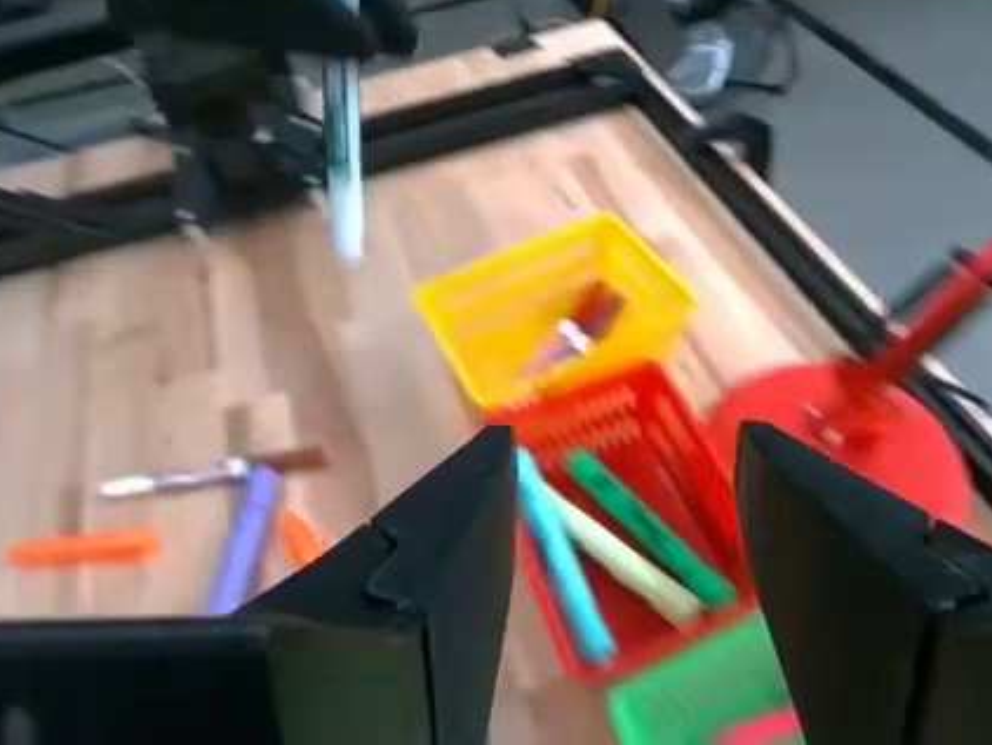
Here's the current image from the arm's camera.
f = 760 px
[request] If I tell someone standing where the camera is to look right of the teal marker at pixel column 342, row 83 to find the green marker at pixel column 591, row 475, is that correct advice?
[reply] Yes
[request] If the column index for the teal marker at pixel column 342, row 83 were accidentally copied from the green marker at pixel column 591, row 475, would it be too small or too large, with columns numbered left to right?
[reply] Too large
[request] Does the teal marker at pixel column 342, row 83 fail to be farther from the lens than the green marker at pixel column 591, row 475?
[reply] Yes
